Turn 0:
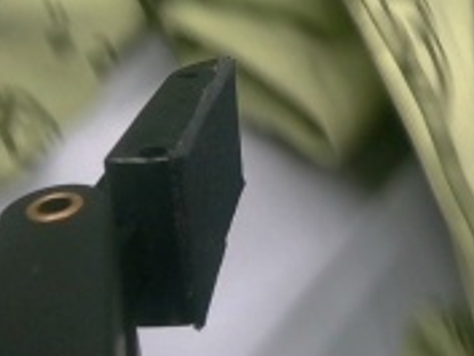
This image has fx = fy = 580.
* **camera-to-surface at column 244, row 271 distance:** 0.136m
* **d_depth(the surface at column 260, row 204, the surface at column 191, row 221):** 0.070m
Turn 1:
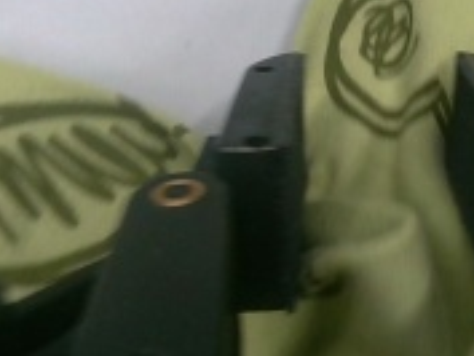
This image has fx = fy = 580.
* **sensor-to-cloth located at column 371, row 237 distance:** 0.095m
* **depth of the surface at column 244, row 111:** 0.088m
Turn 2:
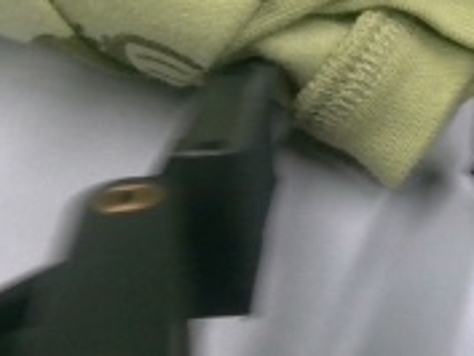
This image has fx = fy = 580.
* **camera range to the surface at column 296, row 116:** 0.092m
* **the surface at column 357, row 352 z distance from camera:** 0.096m
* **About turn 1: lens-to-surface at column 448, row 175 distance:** 0.100m
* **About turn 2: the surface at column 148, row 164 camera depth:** 0.105m
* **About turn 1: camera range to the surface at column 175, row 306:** 0.061m
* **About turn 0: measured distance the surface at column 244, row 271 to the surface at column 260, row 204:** 0.018m
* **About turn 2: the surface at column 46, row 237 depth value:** 0.106m
